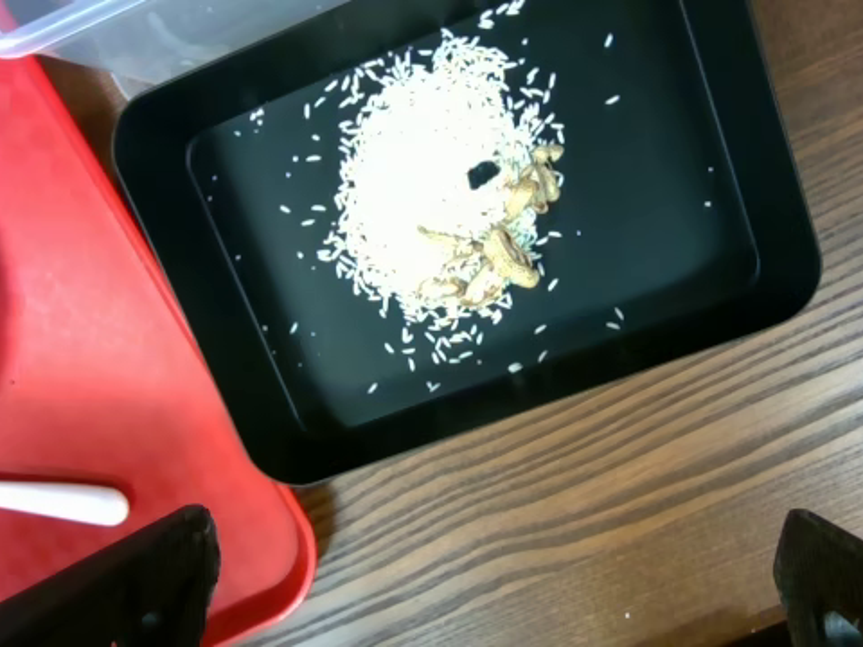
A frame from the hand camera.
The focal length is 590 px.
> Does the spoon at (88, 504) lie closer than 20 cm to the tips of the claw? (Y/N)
N.
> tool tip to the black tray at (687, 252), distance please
About 21.9 cm.
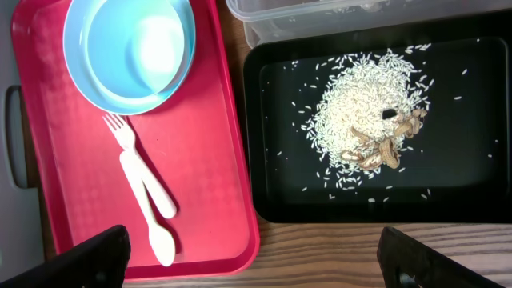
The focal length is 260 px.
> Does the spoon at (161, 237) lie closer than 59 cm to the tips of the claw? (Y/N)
Y.
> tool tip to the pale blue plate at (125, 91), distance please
About 29.8 cm.
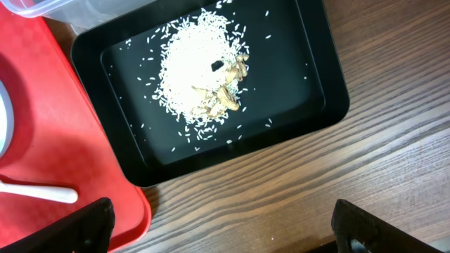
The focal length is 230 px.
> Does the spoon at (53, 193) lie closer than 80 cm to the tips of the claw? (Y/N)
Y.
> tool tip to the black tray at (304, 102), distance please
About 22.2 cm.
